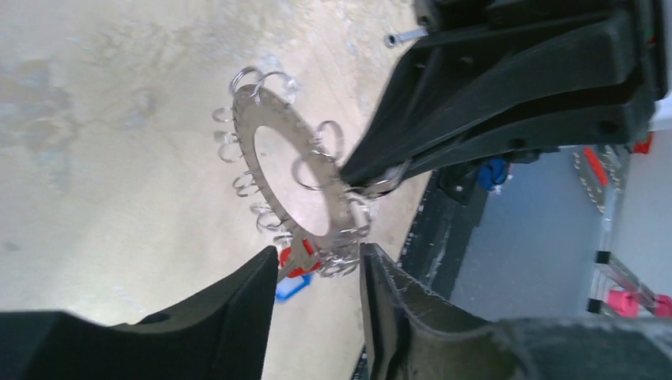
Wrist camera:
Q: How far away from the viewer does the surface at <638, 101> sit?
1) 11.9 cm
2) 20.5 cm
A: 1)
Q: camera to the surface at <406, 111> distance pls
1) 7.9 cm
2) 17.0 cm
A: 2)
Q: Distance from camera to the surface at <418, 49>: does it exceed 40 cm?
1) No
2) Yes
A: 1)
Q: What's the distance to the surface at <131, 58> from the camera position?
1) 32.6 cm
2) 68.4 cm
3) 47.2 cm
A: 1)
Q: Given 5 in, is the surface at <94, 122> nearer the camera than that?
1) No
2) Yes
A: 1)
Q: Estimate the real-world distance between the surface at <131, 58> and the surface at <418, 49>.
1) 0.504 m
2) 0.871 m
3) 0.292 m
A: 3)
